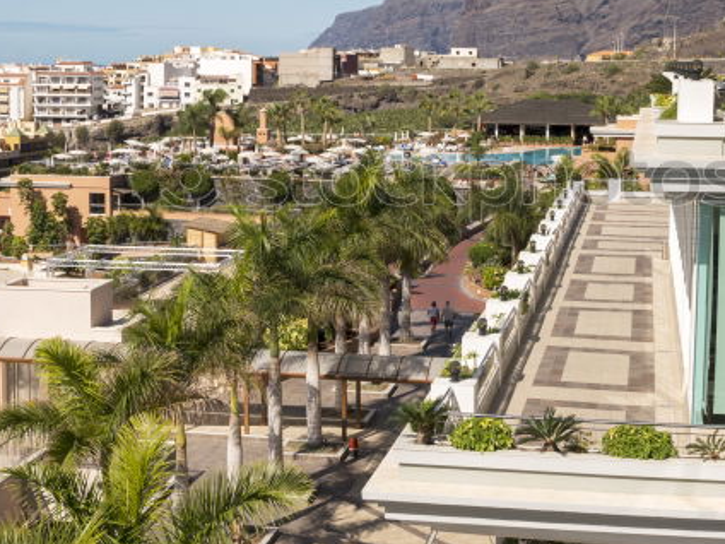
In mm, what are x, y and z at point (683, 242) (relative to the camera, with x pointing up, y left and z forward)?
(418, -4512, 16407)

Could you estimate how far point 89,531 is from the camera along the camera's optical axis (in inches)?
255

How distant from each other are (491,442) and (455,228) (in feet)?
134

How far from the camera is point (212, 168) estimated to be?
7596 cm

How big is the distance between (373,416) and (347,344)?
5388 millimetres

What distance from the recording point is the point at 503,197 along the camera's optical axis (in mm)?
55856

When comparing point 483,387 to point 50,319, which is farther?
point 50,319

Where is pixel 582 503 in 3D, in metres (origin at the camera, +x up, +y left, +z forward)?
(-1.75, -1.67, 9.04)

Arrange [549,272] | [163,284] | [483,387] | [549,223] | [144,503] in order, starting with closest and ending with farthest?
1. [144,503]
2. [483,387]
3. [549,272]
4. [549,223]
5. [163,284]

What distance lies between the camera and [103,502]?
812 cm

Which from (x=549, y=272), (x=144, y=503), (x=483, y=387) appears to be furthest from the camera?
(x=549, y=272)

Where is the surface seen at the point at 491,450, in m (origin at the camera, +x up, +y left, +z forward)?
(-1.39, -1.02, 9.32)

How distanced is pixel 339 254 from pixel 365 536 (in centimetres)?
545

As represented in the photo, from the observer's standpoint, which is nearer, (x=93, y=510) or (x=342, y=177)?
(x=93, y=510)

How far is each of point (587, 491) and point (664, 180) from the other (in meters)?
2.82

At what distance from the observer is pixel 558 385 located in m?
13.5

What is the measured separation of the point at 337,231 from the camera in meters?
23.6

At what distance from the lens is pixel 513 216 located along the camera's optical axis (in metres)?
45.3

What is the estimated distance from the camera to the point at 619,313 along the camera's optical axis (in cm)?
1741

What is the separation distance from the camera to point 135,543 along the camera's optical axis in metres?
7.93

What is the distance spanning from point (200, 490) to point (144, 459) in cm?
79

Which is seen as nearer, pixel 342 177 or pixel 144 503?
pixel 144 503

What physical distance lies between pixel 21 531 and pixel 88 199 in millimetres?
58775
